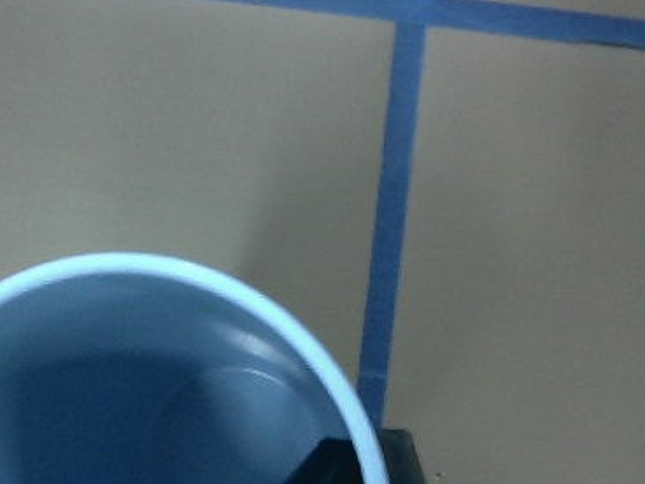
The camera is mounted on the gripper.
the surface at (262, 0) depth from viewpoint: 26.6 cm.
the surface at (523, 439) depth from viewpoint: 26.5 cm.
the surface at (107, 467) depth from viewpoint: 20.7 cm.
the surface at (593, 27) depth from viewpoint: 26.4 cm.
the surface at (177, 304) depth from viewpoint: 16.7 cm.
the surface at (277, 419) depth from viewpoint: 23.2 cm.
